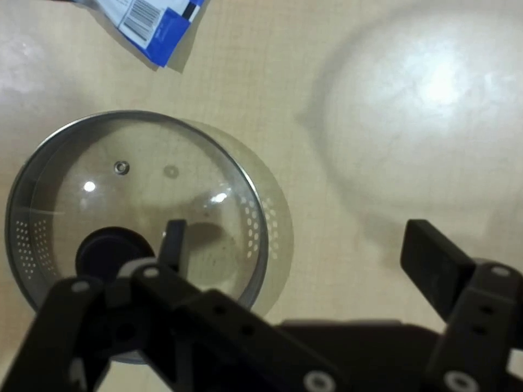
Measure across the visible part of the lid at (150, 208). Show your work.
Actual span ≈ 20.3 cm
Edge pixels: (7, 209), (261, 208)
Span in pixels = sqrt((261 - 7)^2 + (209 - 208)^2) = 254 px
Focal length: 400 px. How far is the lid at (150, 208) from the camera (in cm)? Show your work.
Distance from the camera = focal length * actual span / span in pixels = 400 * 20.3 / 254 = 32.0 cm
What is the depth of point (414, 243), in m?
0.152
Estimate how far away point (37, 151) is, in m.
0.310
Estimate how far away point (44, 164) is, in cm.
33.1
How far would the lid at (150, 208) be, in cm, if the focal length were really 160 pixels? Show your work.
Distance from the camera = focal length * actual span / span in pixels = 160 * 20.3 / 254 = 12.8 cm
